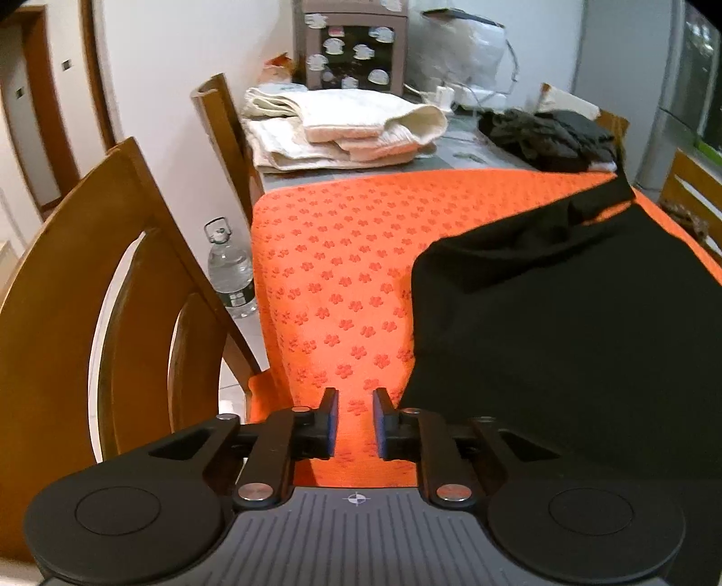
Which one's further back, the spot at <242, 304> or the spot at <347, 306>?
spot at <242, 304>
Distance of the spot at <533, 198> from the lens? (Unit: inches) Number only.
17.2
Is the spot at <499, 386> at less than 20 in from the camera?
Yes
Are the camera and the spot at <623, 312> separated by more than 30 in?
No
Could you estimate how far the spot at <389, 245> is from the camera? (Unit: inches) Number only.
13.2
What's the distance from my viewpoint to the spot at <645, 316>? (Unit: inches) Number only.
10.6
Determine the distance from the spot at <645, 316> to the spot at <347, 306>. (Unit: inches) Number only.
12.8
